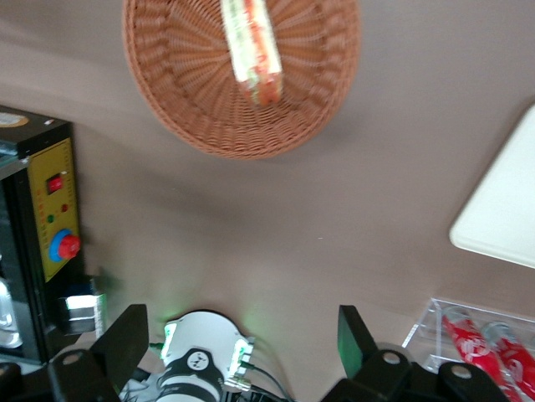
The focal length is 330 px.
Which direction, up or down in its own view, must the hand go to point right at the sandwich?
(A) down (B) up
(B)
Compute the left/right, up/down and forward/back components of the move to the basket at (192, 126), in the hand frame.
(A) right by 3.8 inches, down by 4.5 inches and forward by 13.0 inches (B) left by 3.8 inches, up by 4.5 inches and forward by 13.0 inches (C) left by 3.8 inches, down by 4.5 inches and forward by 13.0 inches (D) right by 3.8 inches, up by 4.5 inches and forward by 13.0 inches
(B)
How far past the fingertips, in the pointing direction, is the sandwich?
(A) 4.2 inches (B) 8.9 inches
(B)
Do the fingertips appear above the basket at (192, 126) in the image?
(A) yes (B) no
(B)
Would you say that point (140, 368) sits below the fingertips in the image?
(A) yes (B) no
(A)
